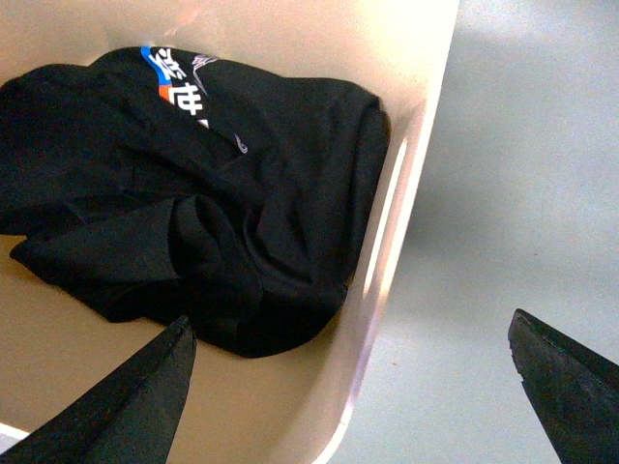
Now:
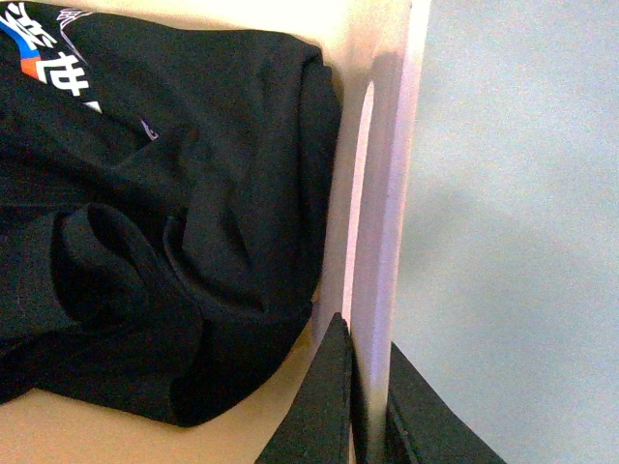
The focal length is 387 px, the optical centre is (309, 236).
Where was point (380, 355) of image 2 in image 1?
on the gripper
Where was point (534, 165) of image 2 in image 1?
[567, 175]
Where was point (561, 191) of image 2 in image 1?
[594, 204]
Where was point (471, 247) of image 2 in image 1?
[495, 254]
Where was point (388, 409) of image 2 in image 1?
on the gripper
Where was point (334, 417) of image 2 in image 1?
on the gripper
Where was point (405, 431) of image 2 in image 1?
on the gripper
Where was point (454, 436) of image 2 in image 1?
on the gripper
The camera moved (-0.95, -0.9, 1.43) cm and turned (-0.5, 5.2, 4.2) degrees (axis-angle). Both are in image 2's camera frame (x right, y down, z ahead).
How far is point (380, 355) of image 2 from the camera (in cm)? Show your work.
Same point in image 1: it moves with the camera, so can't triangulate
Depth by eye: about 7.7 cm
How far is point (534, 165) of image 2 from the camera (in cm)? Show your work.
Same point in image 1: (567, 175)
Lens distortion: small
Without the rotation = (567, 175) rotated by (0.5, -5.2, -4.2) degrees = (515, 158)
Disparity in x = 515 - 534 = -19 px
Pixels from centre = 515 - 309 = 206 px
Depth = (focal length * move right - pixels from centre * move ahead) / disparity = (387 * (-0.95) - 206 * 1.43) / (-19) = (-367.65 - 294.58) / (-19) = -662.23 / (-19) = 34.9 cm
